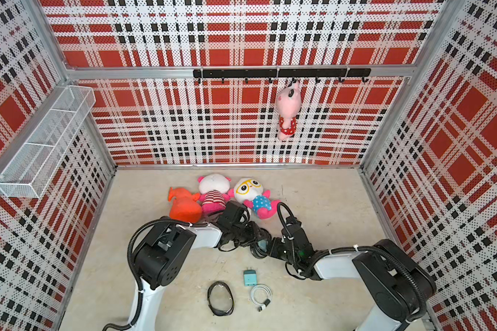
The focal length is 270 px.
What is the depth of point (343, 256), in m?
0.596
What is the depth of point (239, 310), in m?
0.835
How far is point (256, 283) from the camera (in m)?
0.875
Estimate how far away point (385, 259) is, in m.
0.547
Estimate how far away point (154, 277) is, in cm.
54.7
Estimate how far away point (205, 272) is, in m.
0.914
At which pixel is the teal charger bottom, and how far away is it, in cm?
(250, 277), 88.2 cm
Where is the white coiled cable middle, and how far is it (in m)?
(262, 306), 0.828 m
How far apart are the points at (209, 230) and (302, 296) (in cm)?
41.7
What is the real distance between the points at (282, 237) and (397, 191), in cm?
59.4
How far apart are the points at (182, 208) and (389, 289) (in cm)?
69.3
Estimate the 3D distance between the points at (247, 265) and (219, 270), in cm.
9.8
